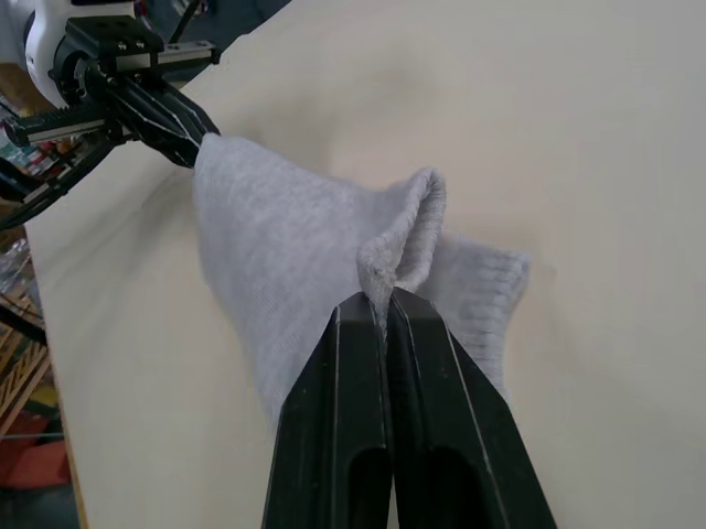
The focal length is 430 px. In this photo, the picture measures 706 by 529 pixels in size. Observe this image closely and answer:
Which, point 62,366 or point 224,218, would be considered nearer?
point 224,218

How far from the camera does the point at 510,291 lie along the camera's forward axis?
0.408 ft

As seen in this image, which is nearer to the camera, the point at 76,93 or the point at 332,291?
the point at 332,291

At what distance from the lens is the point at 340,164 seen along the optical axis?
0.245 m

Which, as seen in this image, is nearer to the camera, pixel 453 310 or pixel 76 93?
pixel 453 310

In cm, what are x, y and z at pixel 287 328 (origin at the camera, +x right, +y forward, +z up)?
(-1.9, 12.6, -2.0)

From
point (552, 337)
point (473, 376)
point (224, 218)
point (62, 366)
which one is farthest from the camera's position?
point (62, 366)

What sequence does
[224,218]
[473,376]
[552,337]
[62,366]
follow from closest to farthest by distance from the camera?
[473,376]
[552,337]
[224,218]
[62,366]

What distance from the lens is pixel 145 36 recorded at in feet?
0.707

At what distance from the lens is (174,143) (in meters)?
0.206

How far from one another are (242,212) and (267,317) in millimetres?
47

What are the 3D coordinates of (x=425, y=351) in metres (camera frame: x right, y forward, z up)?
(0.011, 0.069, -0.014)

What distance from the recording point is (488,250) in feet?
0.429

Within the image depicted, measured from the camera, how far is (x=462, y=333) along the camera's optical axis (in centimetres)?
12.2

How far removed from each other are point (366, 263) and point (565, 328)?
61 mm

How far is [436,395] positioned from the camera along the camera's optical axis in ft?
0.204

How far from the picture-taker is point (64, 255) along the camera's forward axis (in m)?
0.386

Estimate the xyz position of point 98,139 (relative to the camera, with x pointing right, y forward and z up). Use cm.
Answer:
(-14.2, 24.0, 6.8)

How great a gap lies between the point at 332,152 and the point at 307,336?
0.541 feet

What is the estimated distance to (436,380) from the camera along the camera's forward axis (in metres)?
0.064

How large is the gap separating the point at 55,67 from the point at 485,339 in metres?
0.241
